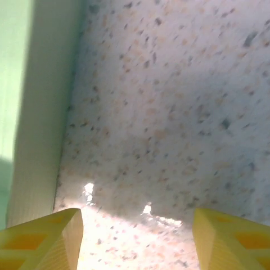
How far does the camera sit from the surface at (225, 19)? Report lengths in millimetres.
82 millimetres
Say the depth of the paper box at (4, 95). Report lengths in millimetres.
110 millimetres
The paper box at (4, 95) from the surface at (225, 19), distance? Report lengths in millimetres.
106 millimetres
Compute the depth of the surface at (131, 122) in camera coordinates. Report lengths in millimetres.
96 millimetres
